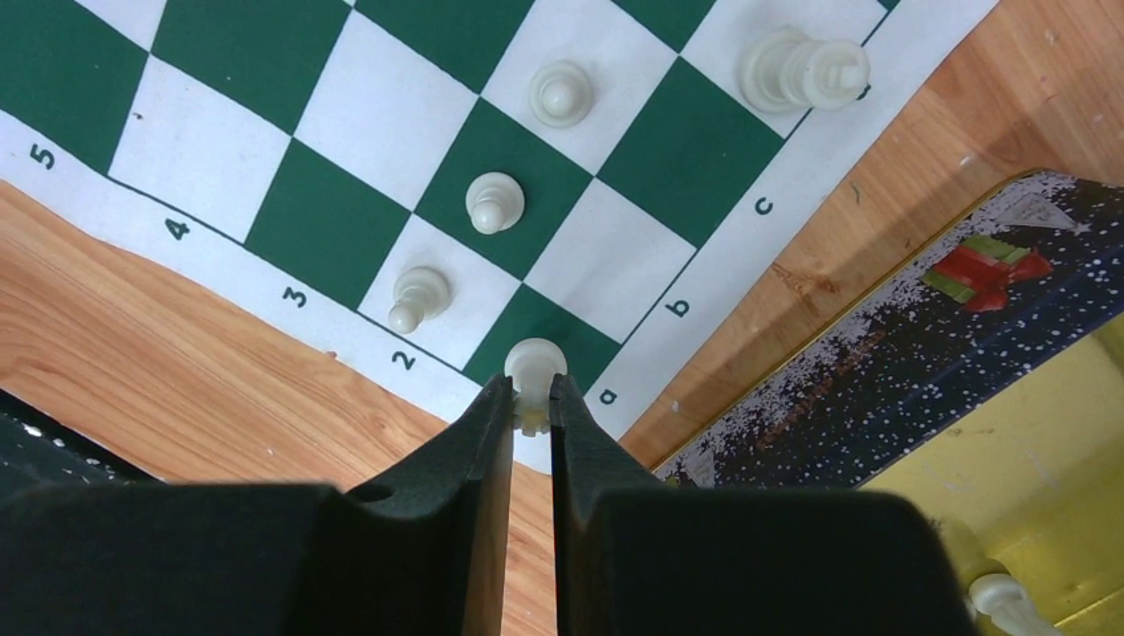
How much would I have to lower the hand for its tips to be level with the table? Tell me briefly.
The drop is 3.0 cm.

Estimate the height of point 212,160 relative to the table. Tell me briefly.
It's 0.0 cm up.

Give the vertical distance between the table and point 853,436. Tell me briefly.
Its height is 4.3 cm.

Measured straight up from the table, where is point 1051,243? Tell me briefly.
Its height is 3.0 cm.

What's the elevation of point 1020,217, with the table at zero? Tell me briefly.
Its height is 1.6 cm.

